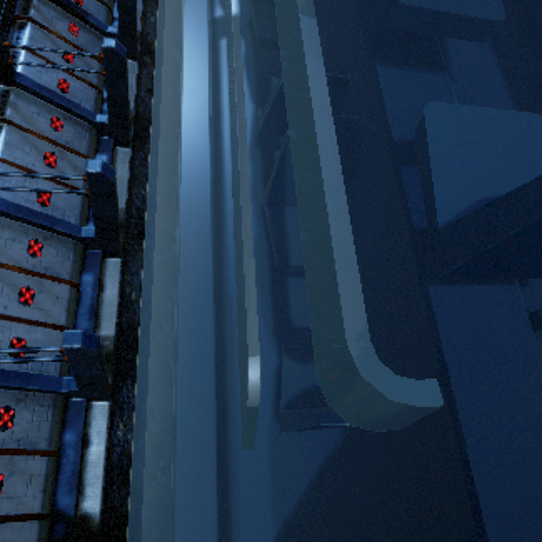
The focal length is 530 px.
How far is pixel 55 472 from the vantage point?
13.0 ft

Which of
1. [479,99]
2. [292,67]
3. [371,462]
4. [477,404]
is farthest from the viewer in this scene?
[371,462]

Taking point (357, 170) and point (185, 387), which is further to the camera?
point (357, 170)

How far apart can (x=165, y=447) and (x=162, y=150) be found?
10.1 ft

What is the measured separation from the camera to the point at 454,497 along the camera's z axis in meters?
3.11

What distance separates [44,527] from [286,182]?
2.61 m

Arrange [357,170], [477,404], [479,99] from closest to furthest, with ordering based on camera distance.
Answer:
[477,404], [479,99], [357,170]

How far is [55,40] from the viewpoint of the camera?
505 centimetres

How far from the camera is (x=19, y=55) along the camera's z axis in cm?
471

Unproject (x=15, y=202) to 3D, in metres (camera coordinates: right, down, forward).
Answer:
(-1.87, -0.54, 4.24)

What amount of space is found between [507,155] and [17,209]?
3.74 m

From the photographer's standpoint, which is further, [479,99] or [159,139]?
[159,139]

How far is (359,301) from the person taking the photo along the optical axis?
1097mm

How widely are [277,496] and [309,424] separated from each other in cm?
79

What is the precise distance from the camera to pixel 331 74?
302 cm

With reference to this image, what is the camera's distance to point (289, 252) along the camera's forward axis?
3205 millimetres

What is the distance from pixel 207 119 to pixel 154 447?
9.70 feet

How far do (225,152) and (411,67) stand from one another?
217 cm

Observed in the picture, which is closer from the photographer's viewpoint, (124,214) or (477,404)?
(477,404)

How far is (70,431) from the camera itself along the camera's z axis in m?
4.07

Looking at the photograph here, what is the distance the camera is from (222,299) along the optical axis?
3397mm

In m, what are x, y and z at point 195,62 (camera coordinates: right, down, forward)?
(-0.44, -1.28, 3.22)

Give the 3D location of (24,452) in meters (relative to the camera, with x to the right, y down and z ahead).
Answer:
(-1.51, 1.10, 3.73)
